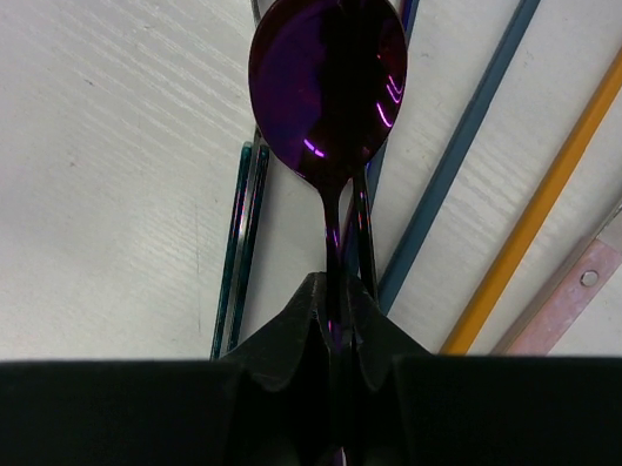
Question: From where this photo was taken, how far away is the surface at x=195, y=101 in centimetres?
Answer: 13.9 centimeters

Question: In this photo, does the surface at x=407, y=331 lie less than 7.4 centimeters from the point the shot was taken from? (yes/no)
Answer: no

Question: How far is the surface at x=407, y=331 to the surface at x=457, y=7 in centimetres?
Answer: 10.4 centimeters

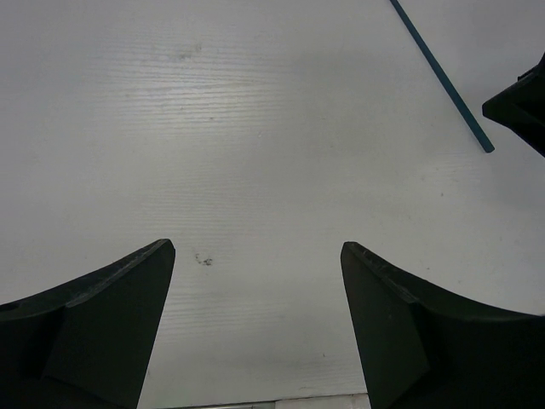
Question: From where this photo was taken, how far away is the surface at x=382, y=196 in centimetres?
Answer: 31.4 centimeters

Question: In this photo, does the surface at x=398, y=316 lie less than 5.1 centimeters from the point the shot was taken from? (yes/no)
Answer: no

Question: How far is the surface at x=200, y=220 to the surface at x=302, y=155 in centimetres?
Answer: 11.0 centimeters

